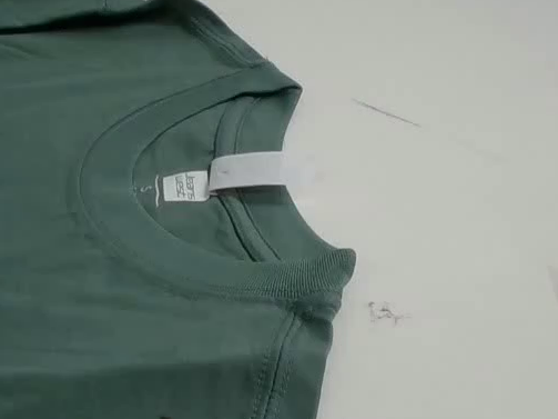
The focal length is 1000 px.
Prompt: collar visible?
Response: yes

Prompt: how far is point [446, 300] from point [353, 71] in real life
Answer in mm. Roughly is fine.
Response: 218

